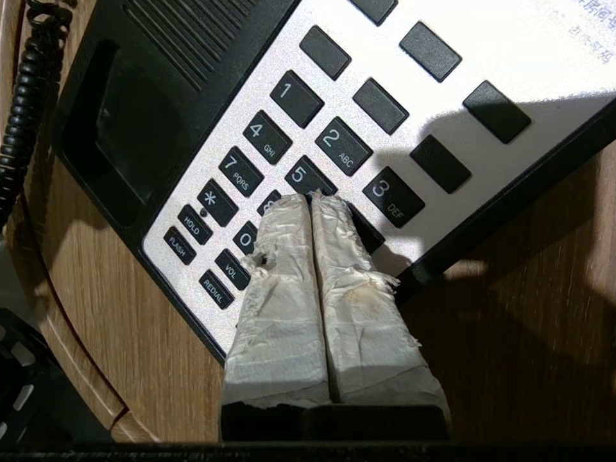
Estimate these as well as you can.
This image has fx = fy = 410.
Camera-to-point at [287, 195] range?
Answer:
12.8 centimetres
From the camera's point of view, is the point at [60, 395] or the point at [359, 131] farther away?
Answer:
the point at [60, 395]
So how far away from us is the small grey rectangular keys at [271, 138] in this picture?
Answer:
13.6 centimetres
